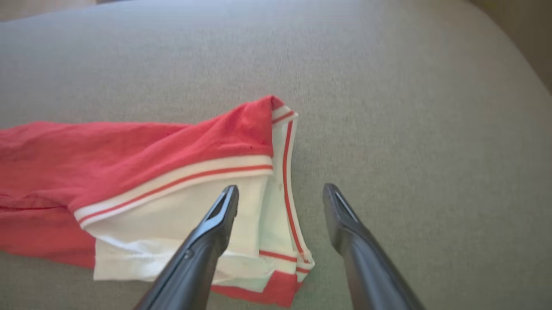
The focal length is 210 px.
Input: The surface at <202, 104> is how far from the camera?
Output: Measured from the camera, the surface at <202, 104> is 9.0 inches away.
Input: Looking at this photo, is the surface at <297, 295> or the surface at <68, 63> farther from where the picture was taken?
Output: Of the two, the surface at <297, 295> and the surface at <68, 63>, the farther is the surface at <68, 63>.
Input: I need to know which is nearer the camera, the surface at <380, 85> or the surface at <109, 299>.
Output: Of the surface at <380, 85> and the surface at <109, 299>, the lower depth value goes to the surface at <109, 299>.
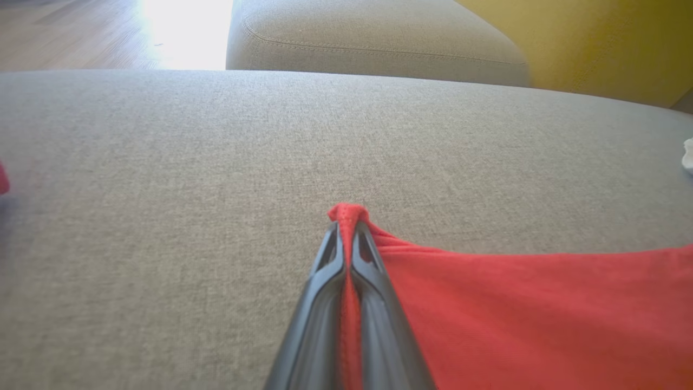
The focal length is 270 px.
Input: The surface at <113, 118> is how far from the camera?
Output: Measured from the camera, the surface at <113, 118> is 5.7 inches away.
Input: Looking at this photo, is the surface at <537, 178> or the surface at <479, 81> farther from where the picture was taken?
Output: Of the two, the surface at <537, 178> and the surface at <479, 81>, the farther is the surface at <479, 81>.
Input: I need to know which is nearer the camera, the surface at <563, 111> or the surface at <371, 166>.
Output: Of the surface at <563, 111> and the surface at <371, 166>, the lower depth value goes to the surface at <371, 166>.
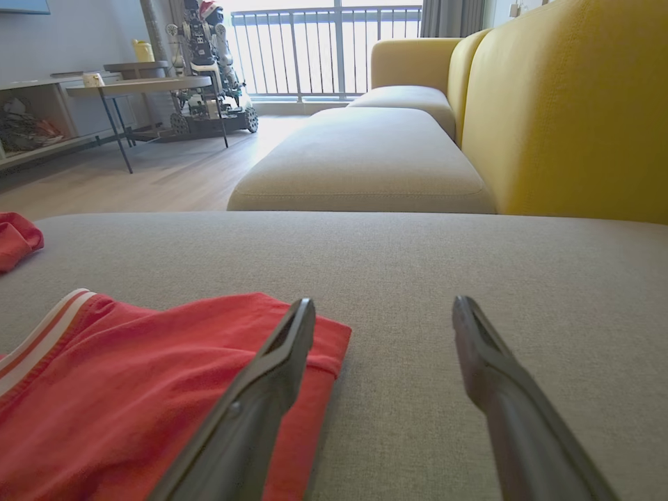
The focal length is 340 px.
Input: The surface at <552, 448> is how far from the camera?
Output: Measured from the camera, the surface at <552, 448> is 2.3 inches away.
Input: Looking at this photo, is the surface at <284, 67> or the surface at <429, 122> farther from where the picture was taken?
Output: Of the two, the surface at <284, 67> and the surface at <429, 122>, the farther is the surface at <284, 67>.
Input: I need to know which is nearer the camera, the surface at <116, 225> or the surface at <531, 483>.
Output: Of the surface at <116, 225> and the surface at <531, 483>, the lower depth value goes to the surface at <531, 483>.
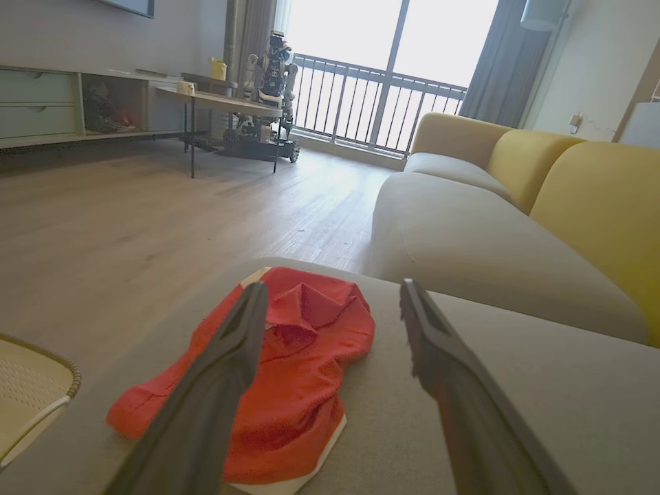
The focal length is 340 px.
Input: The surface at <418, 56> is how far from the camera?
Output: Measured from the camera, the surface at <418, 56> is 118.9 inches away.
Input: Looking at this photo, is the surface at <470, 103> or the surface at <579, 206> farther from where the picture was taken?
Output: Of the two, the surface at <470, 103> and the surface at <579, 206>, the farther is the surface at <470, 103>.
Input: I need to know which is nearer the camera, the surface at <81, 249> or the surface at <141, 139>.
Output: Of the surface at <81, 249> and the surface at <141, 139>, the lower depth value goes to the surface at <81, 249>.
